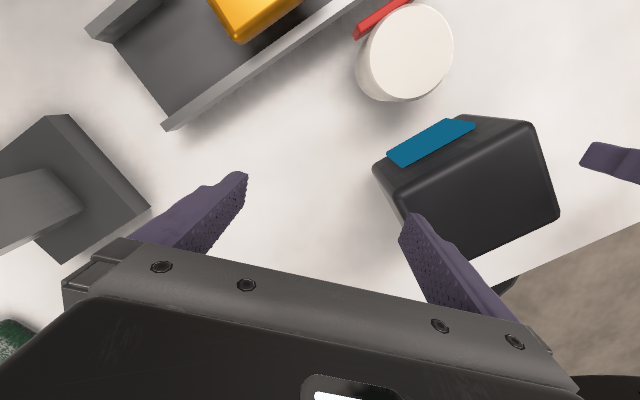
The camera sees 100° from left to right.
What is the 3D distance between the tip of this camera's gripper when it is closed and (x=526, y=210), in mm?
155

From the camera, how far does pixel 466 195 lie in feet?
0.659

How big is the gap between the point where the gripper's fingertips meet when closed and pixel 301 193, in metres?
0.176

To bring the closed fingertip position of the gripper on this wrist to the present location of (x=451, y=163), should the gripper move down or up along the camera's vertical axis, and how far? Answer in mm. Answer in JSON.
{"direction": "up", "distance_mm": 33}

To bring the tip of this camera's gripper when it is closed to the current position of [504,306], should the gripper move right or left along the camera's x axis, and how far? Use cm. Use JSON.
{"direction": "right", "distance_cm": 6.7}

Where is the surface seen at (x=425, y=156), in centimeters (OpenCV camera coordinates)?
(8.9, -3.7, 22.7)

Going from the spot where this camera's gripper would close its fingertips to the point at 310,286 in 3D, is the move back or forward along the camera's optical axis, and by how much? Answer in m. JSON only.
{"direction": "back", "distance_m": 0.114}

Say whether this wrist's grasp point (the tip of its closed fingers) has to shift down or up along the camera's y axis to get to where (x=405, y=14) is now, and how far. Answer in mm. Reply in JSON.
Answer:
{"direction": "up", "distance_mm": 157}

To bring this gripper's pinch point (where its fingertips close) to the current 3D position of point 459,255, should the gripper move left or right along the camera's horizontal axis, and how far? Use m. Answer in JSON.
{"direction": "right", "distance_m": 0.067}

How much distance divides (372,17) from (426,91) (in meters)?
0.077

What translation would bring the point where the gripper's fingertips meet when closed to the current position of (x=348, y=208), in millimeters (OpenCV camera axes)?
(35, 6, 181)

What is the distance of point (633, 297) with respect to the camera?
1.427 m

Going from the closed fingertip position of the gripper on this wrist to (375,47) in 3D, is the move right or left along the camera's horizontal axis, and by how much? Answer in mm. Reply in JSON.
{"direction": "right", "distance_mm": 43}

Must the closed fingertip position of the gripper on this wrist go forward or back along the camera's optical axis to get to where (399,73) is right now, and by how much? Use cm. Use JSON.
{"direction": "forward", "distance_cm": 4.9}

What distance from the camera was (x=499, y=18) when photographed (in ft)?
0.948

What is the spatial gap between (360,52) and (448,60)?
0.272 feet

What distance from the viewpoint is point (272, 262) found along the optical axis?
1.300 ft

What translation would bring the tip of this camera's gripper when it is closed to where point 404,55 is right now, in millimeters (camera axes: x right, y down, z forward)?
(68, -130, 44)

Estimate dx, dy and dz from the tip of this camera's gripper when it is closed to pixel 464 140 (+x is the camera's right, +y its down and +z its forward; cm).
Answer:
(11.0, -5.3, 2.6)

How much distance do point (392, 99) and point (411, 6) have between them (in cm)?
7.1
